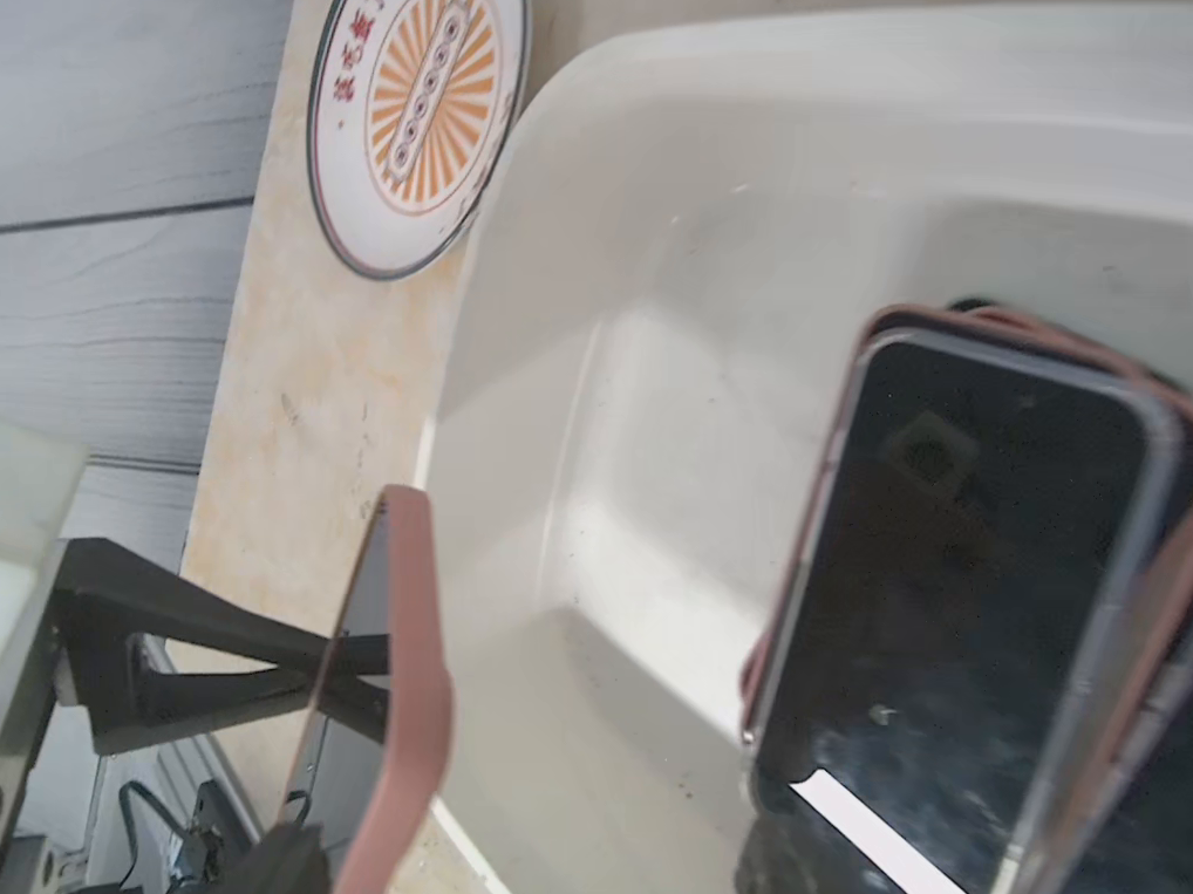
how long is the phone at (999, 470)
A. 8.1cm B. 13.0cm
B
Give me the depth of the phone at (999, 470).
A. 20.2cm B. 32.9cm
A
